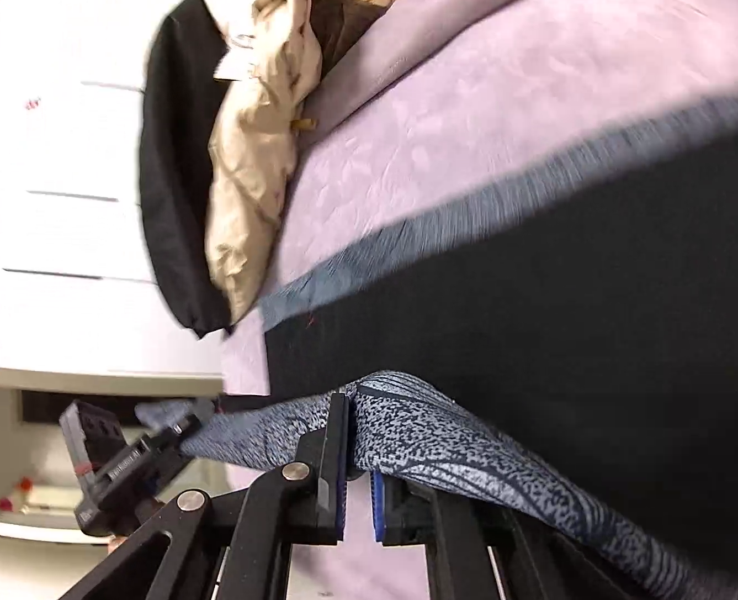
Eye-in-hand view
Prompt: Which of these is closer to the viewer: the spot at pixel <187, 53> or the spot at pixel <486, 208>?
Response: The spot at pixel <486, 208>

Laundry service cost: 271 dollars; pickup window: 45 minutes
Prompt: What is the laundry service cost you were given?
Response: 271 dollars

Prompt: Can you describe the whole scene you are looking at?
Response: A large black fabric with a grey-blue edge is spread over a pale pink-purple surface, and a patterned grey and black part of it is lifted near my gripper. Another black gripper is at the lower left, near the lifted fabric. Cream and black cloth items lie in a pile at the top, beside white furniture.

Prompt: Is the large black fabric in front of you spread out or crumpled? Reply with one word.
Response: Spread

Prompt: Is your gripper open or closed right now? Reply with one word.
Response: Open

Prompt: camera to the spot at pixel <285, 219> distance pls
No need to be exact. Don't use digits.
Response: Forty-one centimetres

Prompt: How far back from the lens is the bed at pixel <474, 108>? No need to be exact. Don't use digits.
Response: Twenty-one centimetres

